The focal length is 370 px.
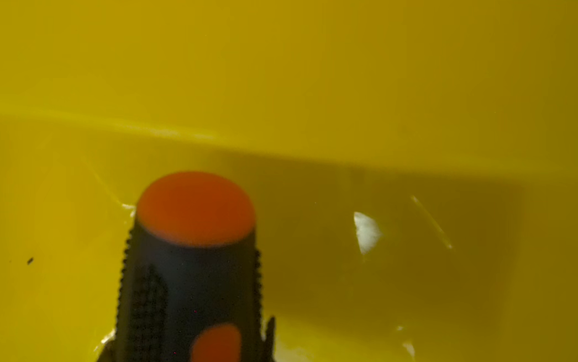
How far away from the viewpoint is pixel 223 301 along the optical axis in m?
0.070

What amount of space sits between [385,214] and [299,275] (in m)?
0.030

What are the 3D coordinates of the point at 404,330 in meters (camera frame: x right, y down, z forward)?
(0.029, 0.037, 0.118)

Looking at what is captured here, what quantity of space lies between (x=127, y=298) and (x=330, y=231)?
0.200ft

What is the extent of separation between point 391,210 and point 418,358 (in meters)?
0.041

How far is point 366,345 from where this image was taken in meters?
0.121

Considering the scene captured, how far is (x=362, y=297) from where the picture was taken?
11.7 centimetres

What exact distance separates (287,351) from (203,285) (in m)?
0.066

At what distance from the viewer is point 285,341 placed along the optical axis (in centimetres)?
12.3

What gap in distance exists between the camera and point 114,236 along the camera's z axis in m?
0.111

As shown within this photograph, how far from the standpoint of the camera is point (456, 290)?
112 millimetres

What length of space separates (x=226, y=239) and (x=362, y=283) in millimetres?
57

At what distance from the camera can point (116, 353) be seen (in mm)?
72

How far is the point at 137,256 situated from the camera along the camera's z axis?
0.068 meters

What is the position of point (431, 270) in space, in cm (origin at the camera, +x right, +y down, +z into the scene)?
(3.4, 2.0, 11.1)

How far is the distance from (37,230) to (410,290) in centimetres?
11.3

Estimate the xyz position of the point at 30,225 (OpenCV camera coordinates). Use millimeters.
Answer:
(-86, 15, 109)

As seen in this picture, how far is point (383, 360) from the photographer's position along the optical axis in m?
0.122
